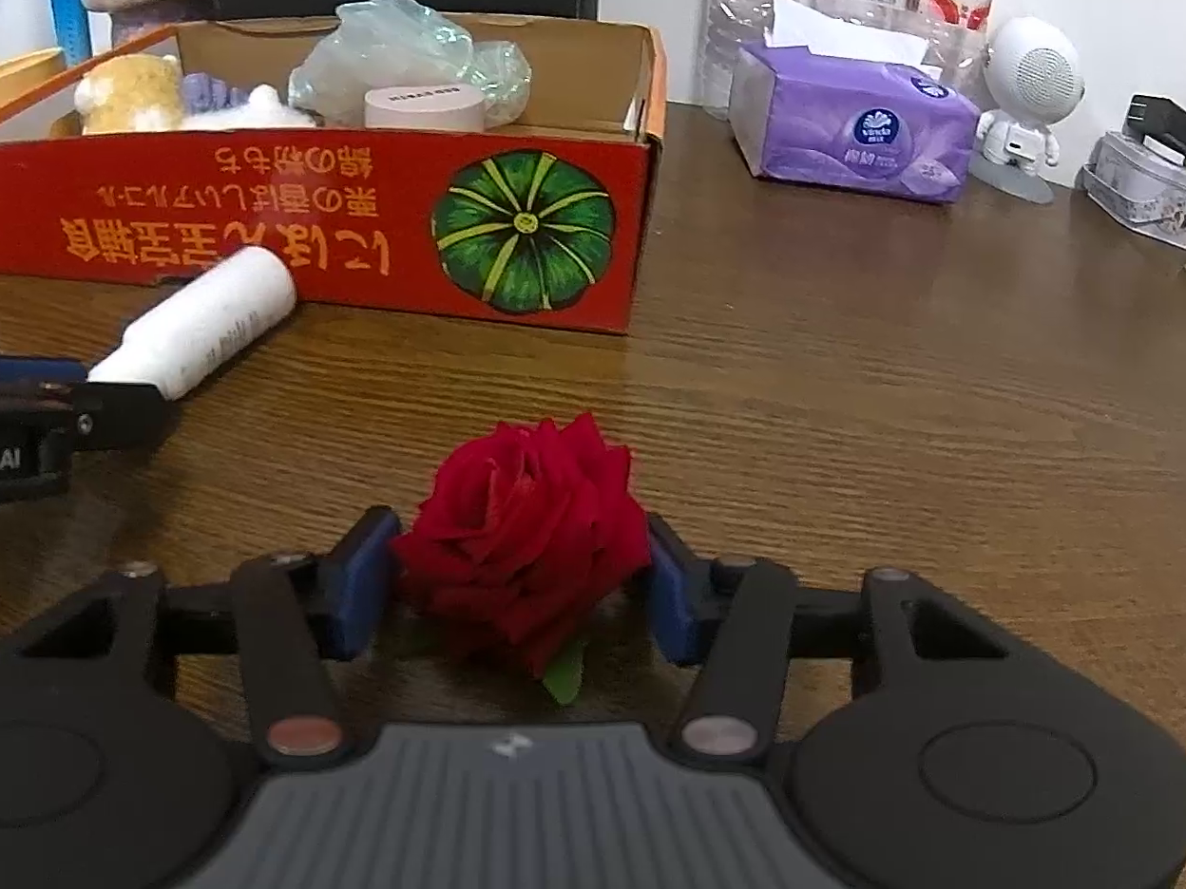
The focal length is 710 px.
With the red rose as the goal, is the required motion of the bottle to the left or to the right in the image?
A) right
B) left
A
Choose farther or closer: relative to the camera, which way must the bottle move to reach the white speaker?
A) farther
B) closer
A
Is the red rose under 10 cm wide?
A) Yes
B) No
A
